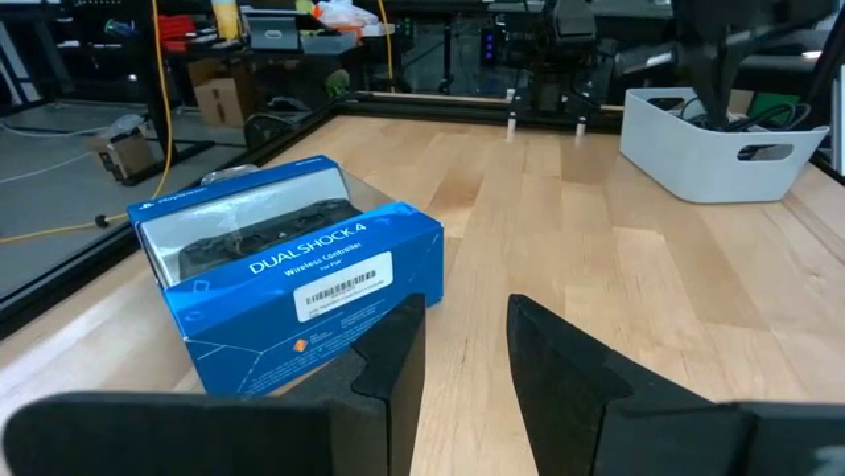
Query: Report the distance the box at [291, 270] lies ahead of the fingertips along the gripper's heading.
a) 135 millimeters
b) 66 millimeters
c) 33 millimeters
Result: a)
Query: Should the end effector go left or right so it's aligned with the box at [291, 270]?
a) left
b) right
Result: a)
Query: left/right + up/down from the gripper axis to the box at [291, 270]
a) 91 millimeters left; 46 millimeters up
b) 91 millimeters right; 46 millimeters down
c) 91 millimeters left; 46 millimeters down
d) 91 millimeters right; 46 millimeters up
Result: c)
